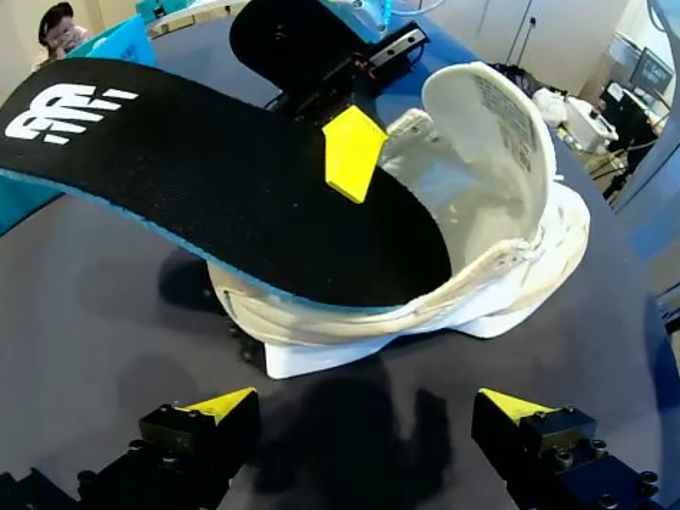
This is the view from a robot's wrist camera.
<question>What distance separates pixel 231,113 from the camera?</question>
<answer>around 0.100 m</answer>
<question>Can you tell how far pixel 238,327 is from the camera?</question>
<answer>around 0.202 m</answer>
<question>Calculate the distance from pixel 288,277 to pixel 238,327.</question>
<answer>around 0.129 m</answer>
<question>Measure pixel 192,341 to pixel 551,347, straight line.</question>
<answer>around 0.278 m</answer>
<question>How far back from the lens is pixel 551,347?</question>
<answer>around 0.191 m</answer>
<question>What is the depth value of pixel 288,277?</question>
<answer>around 0.095 m</answer>
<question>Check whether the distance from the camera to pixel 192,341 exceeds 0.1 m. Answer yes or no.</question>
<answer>yes</answer>
